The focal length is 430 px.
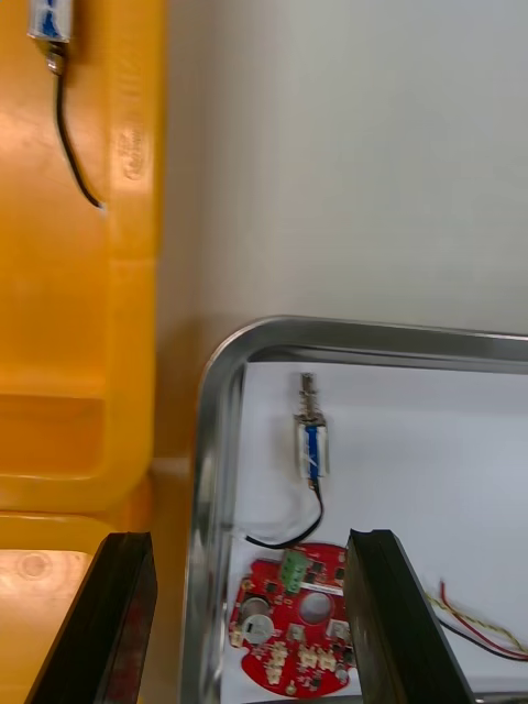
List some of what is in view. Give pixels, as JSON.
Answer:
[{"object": "black cable", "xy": [320, 515]}]

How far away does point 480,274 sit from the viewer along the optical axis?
8.64 inches

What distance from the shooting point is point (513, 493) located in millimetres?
246

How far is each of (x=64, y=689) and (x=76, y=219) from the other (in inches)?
7.05

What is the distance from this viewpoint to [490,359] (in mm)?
197

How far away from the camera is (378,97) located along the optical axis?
19.9 centimetres

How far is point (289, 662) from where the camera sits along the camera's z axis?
0.242 m

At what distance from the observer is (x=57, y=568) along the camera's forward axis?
22.0cm

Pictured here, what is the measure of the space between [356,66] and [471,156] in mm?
70

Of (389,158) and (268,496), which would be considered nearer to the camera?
(389,158)

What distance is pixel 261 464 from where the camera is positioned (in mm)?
229

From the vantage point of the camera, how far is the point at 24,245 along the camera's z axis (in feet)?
0.648

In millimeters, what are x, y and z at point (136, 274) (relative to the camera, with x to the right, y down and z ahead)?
(-38, -22, 140)

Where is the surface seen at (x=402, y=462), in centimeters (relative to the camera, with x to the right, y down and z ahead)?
(8.2, 6.6, 23.6)

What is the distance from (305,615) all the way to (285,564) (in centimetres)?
3.5

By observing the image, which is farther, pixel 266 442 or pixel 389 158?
pixel 266 442

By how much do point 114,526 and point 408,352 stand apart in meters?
0.142

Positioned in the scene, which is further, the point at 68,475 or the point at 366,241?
the point at 366,241
